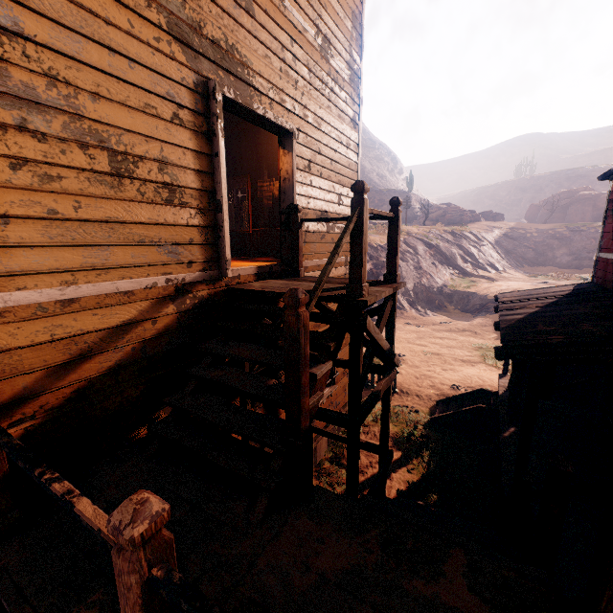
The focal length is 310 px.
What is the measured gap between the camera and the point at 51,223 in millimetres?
2504

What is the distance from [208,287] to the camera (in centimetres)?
395

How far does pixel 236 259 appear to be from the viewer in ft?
27.8

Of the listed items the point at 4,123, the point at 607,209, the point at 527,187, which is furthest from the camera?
the point at 527,187

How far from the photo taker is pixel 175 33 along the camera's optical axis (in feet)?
10.6

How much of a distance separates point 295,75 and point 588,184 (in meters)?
78.3

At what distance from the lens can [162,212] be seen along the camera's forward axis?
3318mm

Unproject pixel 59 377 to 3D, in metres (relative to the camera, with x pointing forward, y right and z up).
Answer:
(2.66, -2.14, -0.62)

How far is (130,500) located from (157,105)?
357cm

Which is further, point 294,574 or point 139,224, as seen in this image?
point 139,224

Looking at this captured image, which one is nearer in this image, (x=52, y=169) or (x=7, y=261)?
(x=7, y=261)

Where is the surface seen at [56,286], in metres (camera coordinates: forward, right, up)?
(2.57, -2.10, 0.16)

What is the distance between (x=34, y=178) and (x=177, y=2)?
2471 mm

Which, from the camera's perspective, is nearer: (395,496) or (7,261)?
(7,261)

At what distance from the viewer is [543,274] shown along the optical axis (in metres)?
30.7

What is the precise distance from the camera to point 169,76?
322 cm

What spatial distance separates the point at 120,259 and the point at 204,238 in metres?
1.08

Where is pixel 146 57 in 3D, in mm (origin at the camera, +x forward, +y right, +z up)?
(3006, -1573, 2438)

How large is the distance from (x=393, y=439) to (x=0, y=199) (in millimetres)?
9102

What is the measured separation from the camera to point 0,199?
2.23m

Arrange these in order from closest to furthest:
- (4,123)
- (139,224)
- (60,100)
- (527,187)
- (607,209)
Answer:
(4,123), (60,100), (139,224), (607,209), (527,187)

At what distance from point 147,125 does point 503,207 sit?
83.5 meters

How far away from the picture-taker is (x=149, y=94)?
3086mm
